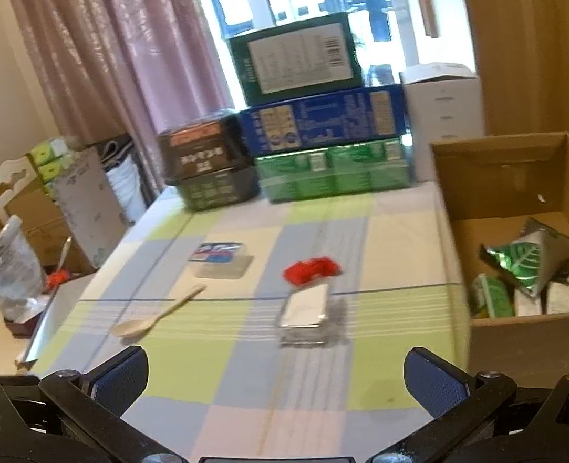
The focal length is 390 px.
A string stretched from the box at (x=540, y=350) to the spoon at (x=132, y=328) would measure 19.4 inches.
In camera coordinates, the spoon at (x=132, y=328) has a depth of 20.2 inches.
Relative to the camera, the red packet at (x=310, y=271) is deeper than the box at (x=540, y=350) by 11.1 inches.
